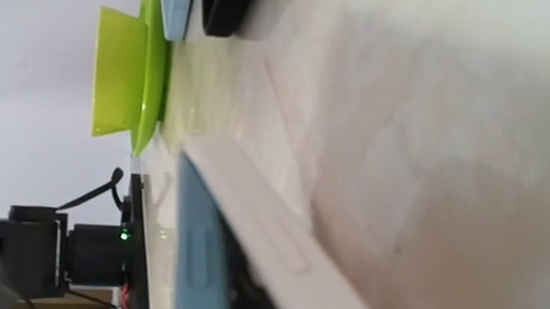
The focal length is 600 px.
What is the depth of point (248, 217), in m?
0.10
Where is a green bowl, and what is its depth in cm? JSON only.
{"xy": [123, 34], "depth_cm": 46.0}
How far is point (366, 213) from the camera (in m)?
0.13
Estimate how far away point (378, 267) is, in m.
0.12
